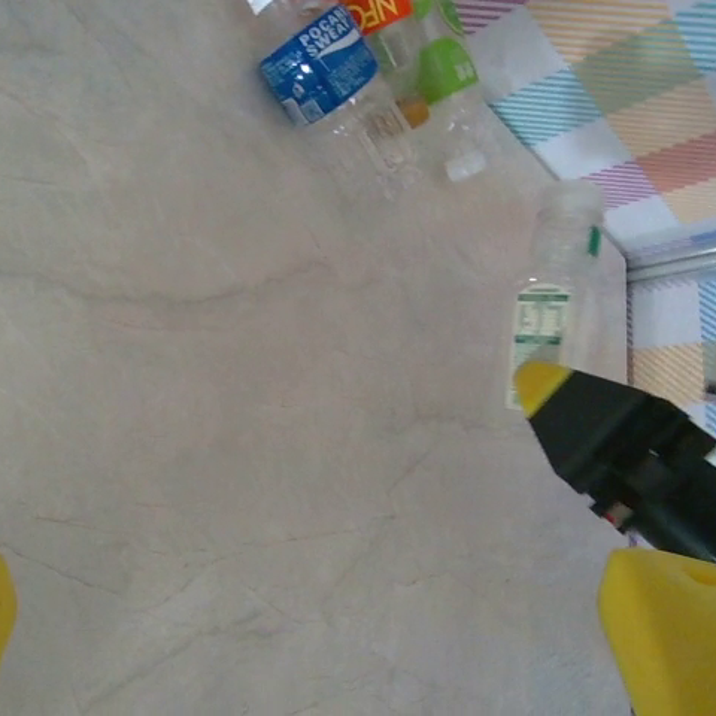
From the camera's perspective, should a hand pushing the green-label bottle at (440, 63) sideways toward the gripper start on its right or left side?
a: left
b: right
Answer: b
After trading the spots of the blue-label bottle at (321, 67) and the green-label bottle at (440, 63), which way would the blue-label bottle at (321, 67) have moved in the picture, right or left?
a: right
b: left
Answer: a
